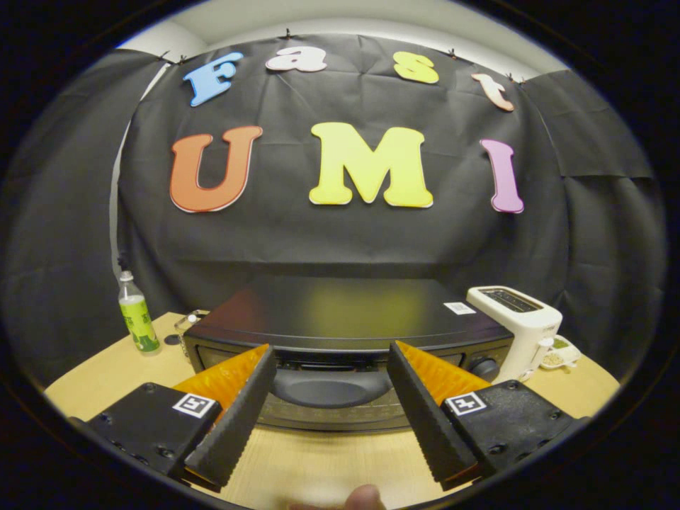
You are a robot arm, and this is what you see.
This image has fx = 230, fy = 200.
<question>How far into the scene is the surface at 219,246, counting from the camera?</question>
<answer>Approximately 550 mm</answer>
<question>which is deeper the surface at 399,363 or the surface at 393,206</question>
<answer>The surface at 393,206</answer>
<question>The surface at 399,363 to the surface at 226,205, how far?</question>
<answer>Approximately 591 mm</answer>
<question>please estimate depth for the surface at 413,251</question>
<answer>Approximately 595 mm</answer>
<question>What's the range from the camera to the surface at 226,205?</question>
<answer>Approximately 546 mm</answer>
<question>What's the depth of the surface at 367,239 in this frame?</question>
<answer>Approximately 589 mm</answer>
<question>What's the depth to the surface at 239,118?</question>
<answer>Approximately 531 mm</answer>
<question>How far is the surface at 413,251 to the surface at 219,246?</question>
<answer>Approximately 523 mm</answer>
